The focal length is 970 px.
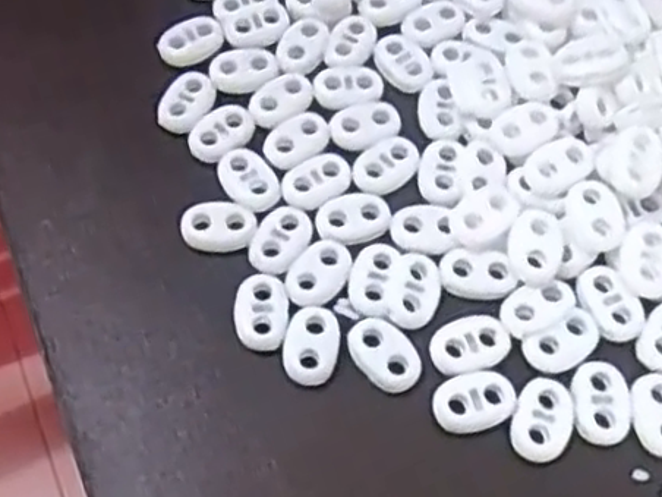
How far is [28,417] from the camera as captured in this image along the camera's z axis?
3.423ft

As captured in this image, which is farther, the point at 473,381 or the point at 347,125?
the point at 347,125

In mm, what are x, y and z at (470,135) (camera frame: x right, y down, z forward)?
(43, -35, 302)

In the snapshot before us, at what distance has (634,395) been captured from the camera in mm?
272

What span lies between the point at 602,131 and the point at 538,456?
102mm

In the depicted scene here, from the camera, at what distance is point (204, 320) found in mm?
277

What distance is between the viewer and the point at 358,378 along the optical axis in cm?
27.2

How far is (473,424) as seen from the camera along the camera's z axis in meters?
0.267

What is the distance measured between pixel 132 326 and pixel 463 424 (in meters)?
0.096

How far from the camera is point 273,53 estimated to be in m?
0.316

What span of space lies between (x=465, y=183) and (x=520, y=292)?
0.037m

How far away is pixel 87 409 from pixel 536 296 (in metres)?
0.130

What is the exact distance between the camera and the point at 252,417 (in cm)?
26.8

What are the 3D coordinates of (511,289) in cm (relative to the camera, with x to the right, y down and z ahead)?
(5.1, 1.1, 28.2)

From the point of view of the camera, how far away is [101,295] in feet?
0.920

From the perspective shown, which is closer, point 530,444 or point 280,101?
point 530,444

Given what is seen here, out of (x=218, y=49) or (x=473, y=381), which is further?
(x=218, y=49)

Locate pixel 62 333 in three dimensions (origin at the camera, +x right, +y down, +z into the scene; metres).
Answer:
(-0.077, 0.024, 0.273)

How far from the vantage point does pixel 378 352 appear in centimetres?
27.2

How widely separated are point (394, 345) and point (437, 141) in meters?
0.069

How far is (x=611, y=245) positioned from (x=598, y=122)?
0.041m
